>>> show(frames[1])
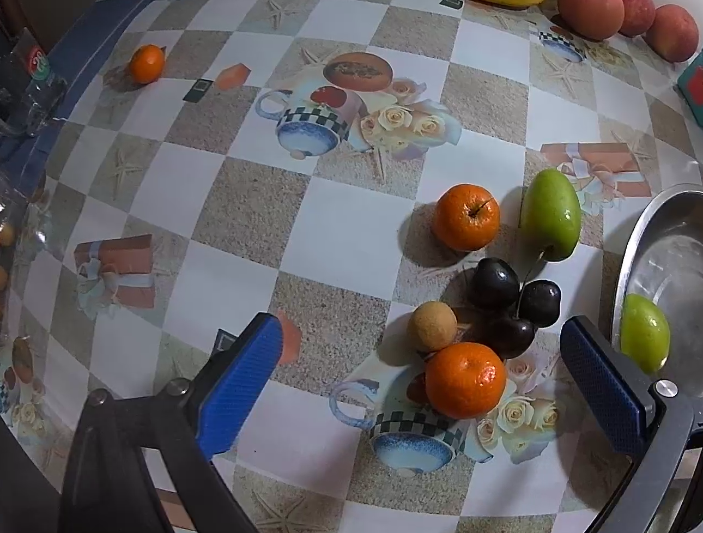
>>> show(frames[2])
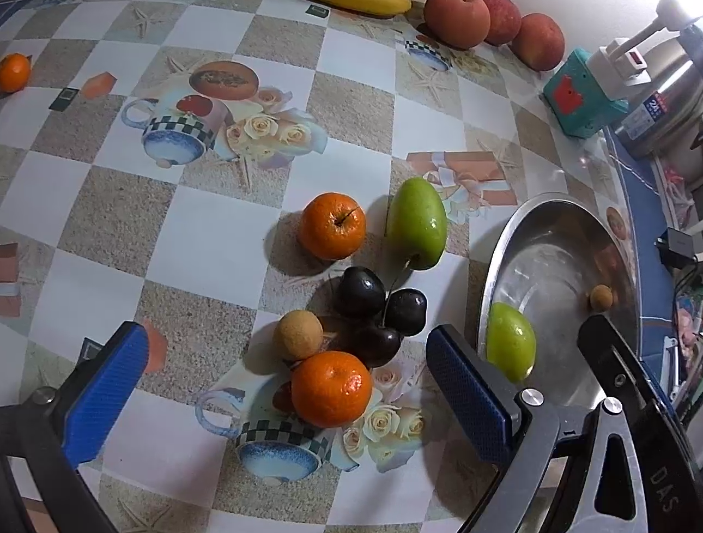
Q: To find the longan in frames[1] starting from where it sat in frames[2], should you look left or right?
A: Right
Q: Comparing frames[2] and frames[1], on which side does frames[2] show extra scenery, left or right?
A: Right
